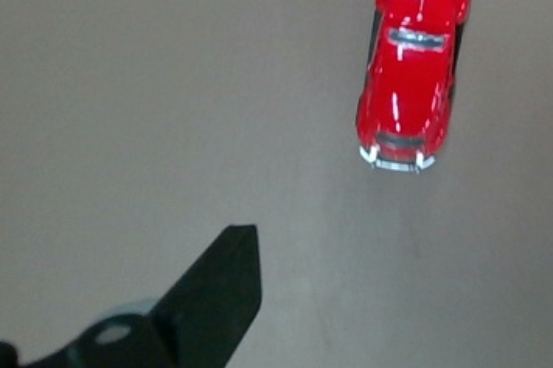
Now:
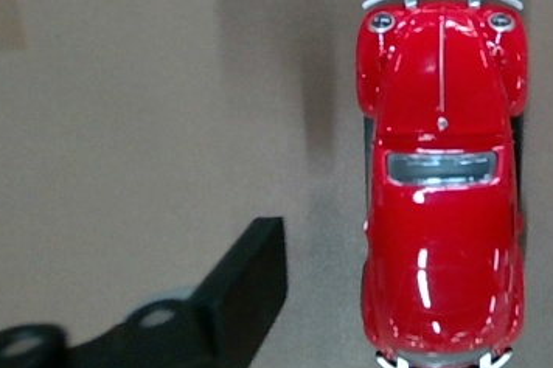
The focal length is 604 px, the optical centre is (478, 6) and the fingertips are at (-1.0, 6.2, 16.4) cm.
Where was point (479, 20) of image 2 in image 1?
out of view
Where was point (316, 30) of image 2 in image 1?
out of view
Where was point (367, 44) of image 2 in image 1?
out of view
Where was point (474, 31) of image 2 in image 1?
out of view
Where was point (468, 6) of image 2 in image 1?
out of view
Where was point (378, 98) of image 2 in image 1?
[387, 0]
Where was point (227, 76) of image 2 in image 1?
out of view
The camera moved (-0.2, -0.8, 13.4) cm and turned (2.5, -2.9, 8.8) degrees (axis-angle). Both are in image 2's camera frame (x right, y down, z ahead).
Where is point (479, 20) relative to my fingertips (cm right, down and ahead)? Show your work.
In image 1: out of view, so can't triangulate
Estimated depth ≈ 15.1 cm
Right of the camera = (x - centre x) · depth / focal length = (479 - 478) · 15.1 / 604 = 0.0 cm
Down from the camera = (y - centre y) · depth / focal length = (20 - 6) · 15.1 / 604 = 0.4 cm
Offset = (right, down, depth) - fingertips = (0.0, 0.4, 15.1) - (-1.0, 6.2, 16.4) = (1.0, -5.8, -1.3) cm
Between the fingers? no
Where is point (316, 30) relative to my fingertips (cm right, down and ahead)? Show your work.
In image 1: out of view, so can't triangulate
Estimated depth ≈ 16.9 cm
Right of the camera = (x - centre x) · depth / focal length = (316 - 478) · 16.9 / 604 = -4.5 cm
Down from the camera = (y - centre y) · depth / focal length = (30 - 6) · 16.9 / 604 = 0.7 cm
Offset = (right, down, depth) - fingertips = (-4.5, 0.7, 16.9) - (-1.0, 6.2, 16.4) = (-3.5, -5.5, 0.5) cm
Between the fingers? no
